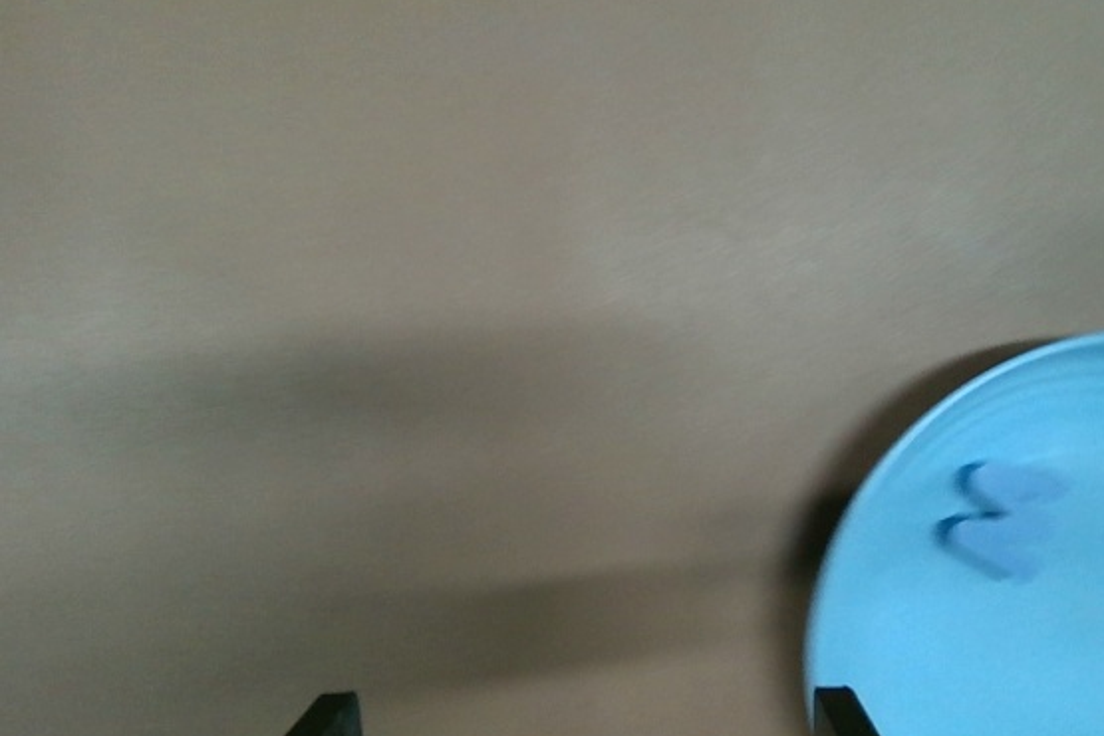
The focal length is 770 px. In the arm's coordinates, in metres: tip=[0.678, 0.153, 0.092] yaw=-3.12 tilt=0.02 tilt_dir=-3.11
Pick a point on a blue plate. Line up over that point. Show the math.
Blue plate: at (1087, 689)
Where the gripper would land: (599, 566)
Error right in the image ≈ 0.168 m
Error up in the image ≈ -0.048 m
Image right, in the arm's axes = (cos(yaw), sin(yaw)) = (cos(-3.12), sin(-3.12)) = (-1.000, -0.022)
Image up, in the arm's axes = (-sin(yaw), cos(yaw)) = (0.022, -1.000)
Move = error right × image right + error up × image up = 0.168 × (-1.000, -0.022) + (-0.048) × (0.022, -1.000) = (-0.169, 0.044) m
Target = tip + move = (0.678, 0.153) + (-0.169, 0.044) = (0.509, 0.197) m
Distance to move = √((-0.169)² + 0.044²) = 0.175 m
Lined up before moving (within 0.02 m)? 0.175 ≥ 0.02, so no
